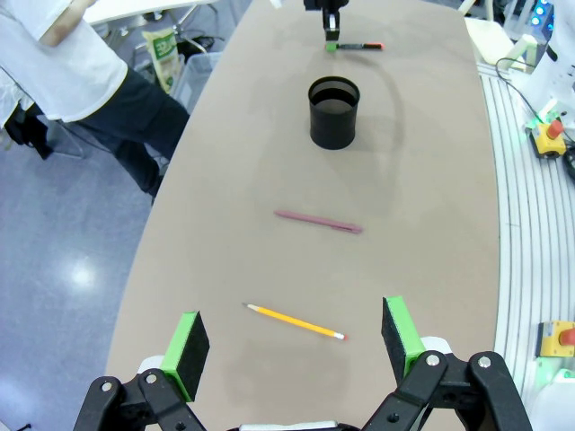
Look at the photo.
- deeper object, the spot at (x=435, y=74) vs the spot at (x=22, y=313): the spot at (x=22, y=313)
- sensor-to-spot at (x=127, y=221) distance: 5.4 ft
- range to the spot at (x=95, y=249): 5.2 ft
